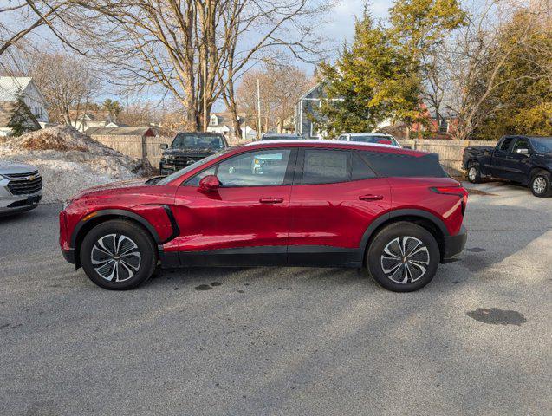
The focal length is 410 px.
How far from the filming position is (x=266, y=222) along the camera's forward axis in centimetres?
441

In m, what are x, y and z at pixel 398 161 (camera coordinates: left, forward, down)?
(-1.38, 4.62, -0.52)

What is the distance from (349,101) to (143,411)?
68.3 feet

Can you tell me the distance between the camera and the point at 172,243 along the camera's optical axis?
14.6 feet

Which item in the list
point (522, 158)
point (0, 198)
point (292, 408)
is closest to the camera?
point (292, 408)

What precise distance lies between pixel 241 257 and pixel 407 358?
198 centimetres

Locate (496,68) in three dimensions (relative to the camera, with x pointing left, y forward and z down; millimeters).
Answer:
(-10294, 19188, -6545)

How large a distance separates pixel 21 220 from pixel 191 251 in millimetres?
5643

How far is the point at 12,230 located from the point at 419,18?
1880 cm

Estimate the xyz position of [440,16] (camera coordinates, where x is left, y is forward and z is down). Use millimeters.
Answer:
(-7450, 18562, -8685)

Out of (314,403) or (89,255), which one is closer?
(314,403)

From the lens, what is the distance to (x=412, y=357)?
3.25 metres

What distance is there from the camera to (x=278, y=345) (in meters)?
3.42

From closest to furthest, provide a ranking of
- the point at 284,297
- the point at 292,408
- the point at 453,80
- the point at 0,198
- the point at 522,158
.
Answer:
the point at 292,408 < the point at 284,297 < the point at 0,198 < the point at 522,158 < the point at 453,80

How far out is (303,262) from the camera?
451 centimetres

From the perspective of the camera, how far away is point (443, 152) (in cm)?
1892

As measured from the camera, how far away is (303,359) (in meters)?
3.21

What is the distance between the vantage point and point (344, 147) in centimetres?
462

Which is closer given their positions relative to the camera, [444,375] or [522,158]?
[444,375]

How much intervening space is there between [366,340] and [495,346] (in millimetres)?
1072

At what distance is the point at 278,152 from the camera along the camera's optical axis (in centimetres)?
457

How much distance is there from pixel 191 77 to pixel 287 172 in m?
19.0

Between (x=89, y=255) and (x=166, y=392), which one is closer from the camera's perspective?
(x=166, y=392)
